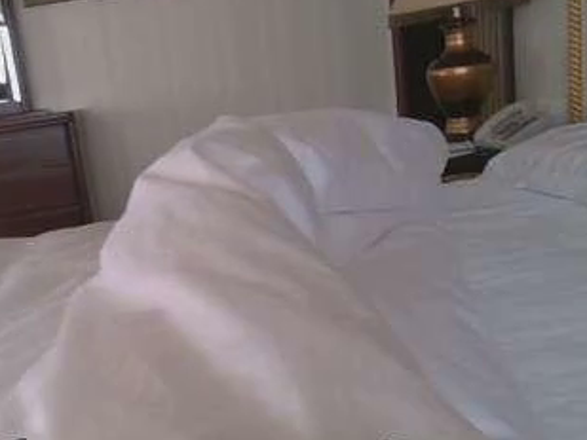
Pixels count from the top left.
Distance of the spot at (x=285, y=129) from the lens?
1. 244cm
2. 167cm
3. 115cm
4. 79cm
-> 4
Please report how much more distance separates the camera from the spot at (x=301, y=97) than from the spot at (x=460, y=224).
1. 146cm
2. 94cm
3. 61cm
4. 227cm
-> 4
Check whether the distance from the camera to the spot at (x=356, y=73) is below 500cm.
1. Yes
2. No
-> 1
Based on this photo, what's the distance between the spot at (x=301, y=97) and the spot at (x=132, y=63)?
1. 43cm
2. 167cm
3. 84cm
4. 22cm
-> 3
